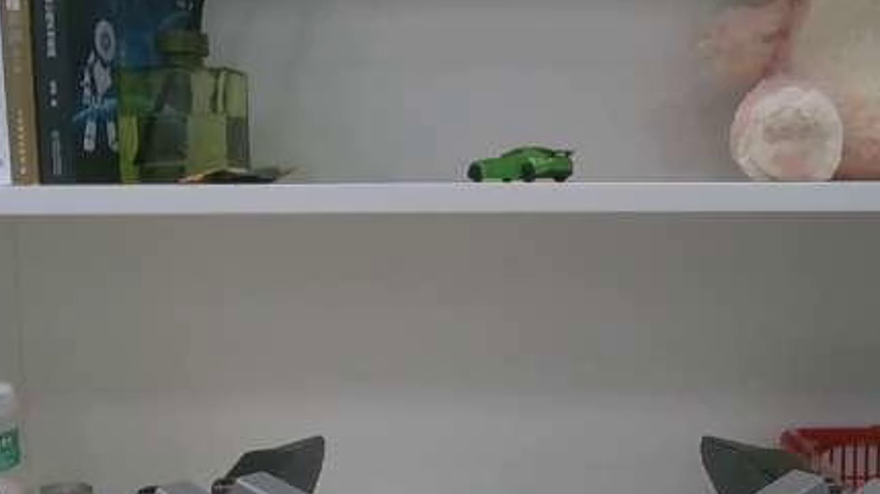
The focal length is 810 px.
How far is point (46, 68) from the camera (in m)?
0.552
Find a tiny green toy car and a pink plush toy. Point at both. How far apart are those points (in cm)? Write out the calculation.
Tiny green toy car: pixel (520, 165), depth ≈ 55.5 cm
Pink plush toy: pixel (868, 21), depth ≈ 58.9 cm
Difference across the image ≈ 28.2 cm
Depth difference = 58.9 - 55.5 = 3.4 cm
Total distance = √(difference across the image² + depth difference²) = √(28.2² + 3.4²) = 28.4 cm
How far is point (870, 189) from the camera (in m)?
0.492
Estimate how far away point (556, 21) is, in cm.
71.7
